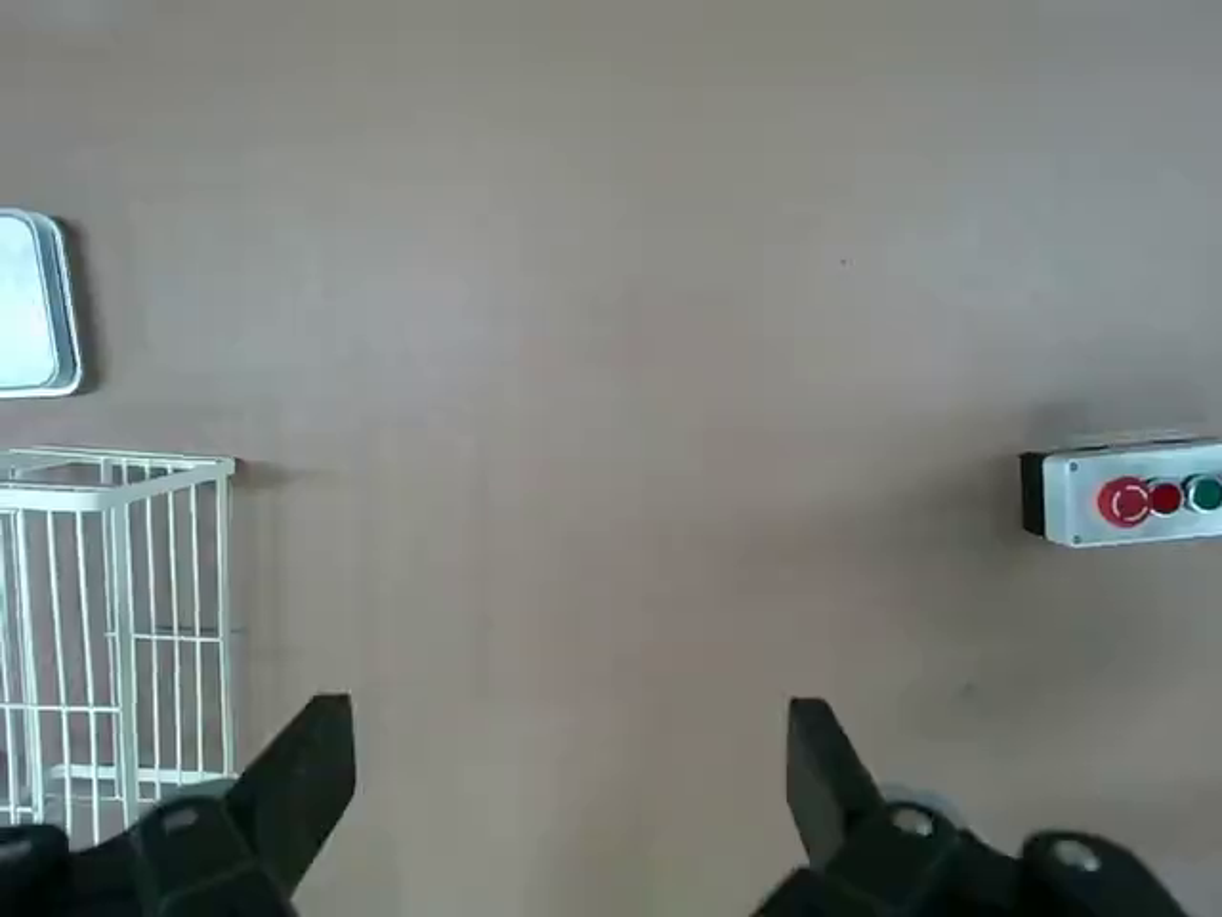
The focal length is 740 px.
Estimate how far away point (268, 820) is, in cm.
10.9
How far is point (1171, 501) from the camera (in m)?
0.564
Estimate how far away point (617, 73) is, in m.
0.593
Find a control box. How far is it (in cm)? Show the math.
Position in the image: (1135, 491)
Edges: (1119, 446), (1126, 543)
Size in pixels = sqrt((1126 - 1119)^2 + (543 - 446)^2) = 97 px
Actual size ≈ 7.5 cm
Depth = focal length * actual size / size in pixels = 740 * 7.5 / 97 = 57.2 cm
